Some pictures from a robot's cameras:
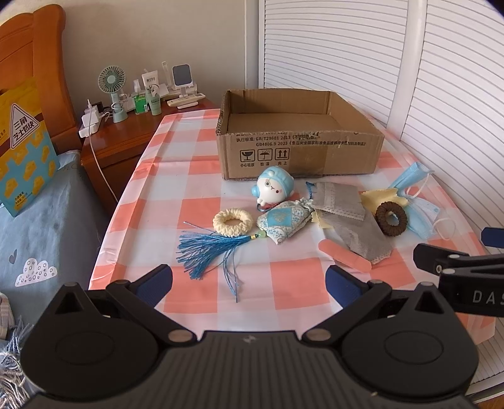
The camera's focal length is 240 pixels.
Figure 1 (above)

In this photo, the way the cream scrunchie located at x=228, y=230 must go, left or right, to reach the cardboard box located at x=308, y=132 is right.
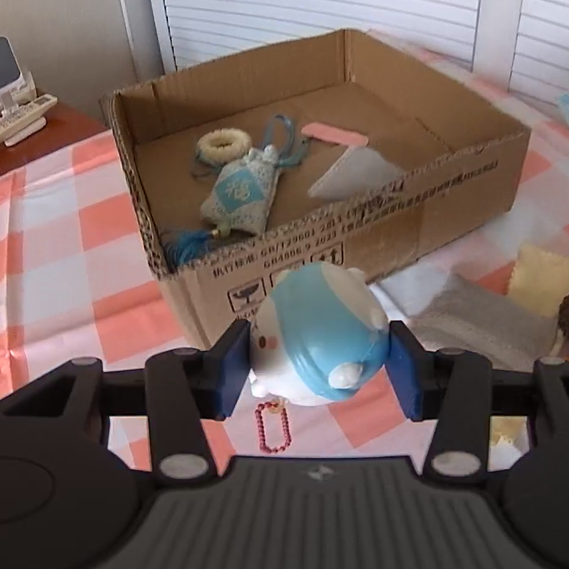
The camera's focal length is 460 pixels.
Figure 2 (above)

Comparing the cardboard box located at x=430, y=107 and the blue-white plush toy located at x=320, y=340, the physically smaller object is the blue-white plush toy.
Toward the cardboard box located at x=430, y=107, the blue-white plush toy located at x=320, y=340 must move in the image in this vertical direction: up.
